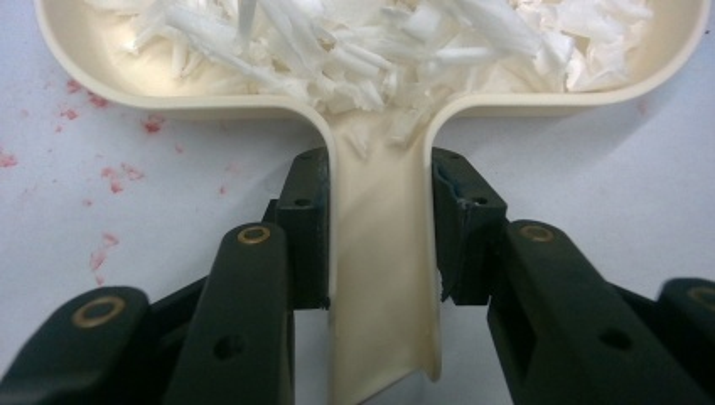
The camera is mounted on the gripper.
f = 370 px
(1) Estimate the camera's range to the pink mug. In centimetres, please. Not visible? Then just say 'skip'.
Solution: skip
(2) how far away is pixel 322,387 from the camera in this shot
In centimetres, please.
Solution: 10.5 centimeters.
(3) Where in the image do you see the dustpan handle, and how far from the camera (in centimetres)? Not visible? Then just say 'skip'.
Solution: 383,279, 9.4 centimeters
